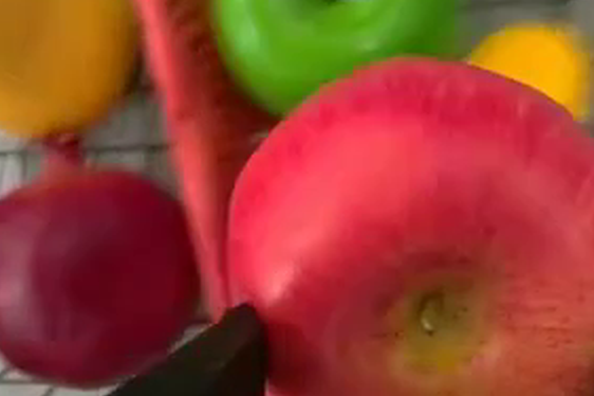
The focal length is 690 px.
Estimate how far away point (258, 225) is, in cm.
10.2
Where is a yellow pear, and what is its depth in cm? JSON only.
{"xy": [22, 28], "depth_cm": 21.9}
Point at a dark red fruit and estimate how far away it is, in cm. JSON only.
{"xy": [85, 276], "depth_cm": 21.5}
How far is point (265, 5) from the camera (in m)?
0.195
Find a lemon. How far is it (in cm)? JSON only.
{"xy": [537, 62], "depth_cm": 21.5}
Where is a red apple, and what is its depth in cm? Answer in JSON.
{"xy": [434, 270], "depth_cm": 9.6}
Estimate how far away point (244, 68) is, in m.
0.203
